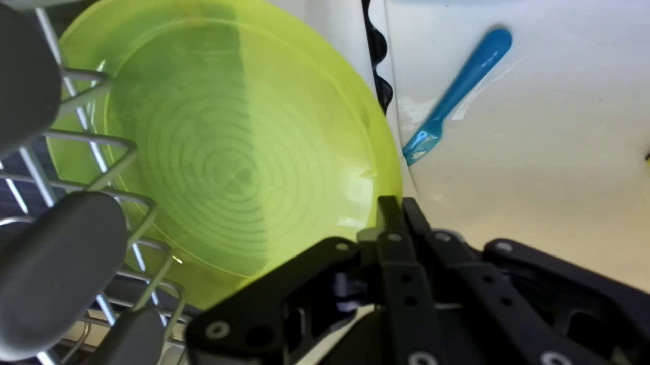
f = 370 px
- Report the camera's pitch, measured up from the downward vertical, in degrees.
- 35 degrees.
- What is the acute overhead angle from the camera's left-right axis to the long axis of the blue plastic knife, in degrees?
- 64 degrees.
